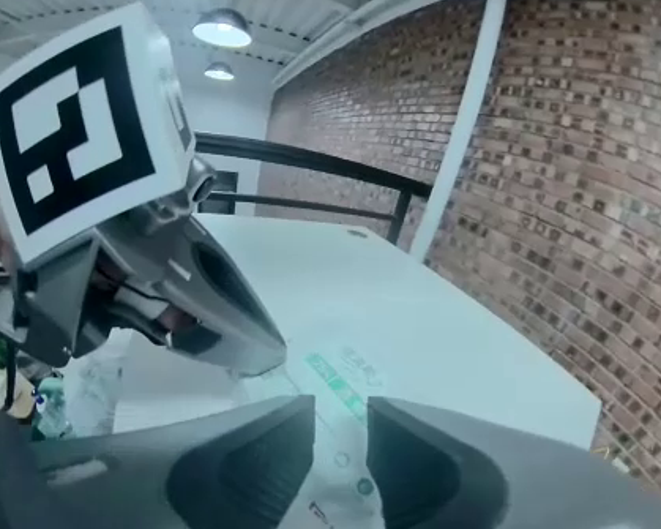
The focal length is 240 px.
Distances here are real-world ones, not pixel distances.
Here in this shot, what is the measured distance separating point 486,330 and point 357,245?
0.377 m

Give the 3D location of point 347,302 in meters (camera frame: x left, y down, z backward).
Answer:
(-0.028, 0.062, -0.384)

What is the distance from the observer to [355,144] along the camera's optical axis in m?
2.004

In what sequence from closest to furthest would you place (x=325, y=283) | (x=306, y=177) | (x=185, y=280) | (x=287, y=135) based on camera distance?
(x=185, y=280) < (x=325, y=283) < (x=306, y=177) < (x=287, y=135)

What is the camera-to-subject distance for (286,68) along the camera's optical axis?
11.261 feet

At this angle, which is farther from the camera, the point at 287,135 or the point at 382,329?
the point at 287,135

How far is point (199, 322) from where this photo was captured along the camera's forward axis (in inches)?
4.05

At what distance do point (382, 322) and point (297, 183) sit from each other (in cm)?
315.8

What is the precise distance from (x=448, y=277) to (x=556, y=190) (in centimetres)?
67.5

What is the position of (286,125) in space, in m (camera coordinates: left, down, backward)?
(0.765, -2.375, -3.772)

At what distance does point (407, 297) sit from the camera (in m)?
0.441

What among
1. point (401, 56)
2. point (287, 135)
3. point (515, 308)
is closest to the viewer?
point (515, 308)

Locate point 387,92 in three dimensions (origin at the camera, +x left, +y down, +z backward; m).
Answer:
(-0.428, -1.345, -1.618)

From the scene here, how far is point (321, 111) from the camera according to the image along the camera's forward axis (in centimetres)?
262.2

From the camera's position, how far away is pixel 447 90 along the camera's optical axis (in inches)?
45.87

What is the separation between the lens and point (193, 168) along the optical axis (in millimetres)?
103

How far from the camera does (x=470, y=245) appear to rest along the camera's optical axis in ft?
3.621

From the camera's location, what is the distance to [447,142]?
1209 millimetres

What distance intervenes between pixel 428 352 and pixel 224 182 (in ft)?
19.314

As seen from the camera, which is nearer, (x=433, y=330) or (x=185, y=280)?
(x=185, y=280)

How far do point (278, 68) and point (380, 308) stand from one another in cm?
591.1

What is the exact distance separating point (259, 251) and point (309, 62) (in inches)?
150.79
